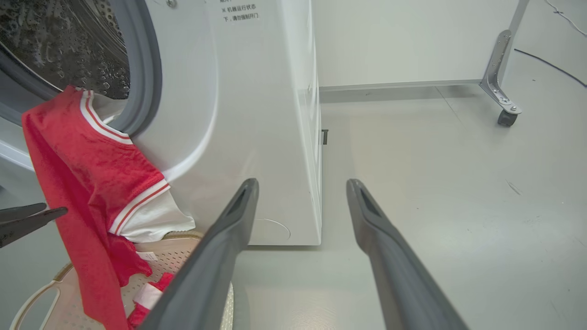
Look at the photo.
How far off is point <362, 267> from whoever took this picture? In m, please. About 0.441 m.
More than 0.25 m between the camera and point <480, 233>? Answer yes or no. yes
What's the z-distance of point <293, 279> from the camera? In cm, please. Looks like 44.3 cm.
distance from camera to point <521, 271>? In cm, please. Somewhere near 39.0 cm.
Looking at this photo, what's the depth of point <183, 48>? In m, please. It's about 0.217 m away.
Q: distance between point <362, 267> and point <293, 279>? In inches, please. I'd say 5.5 in.
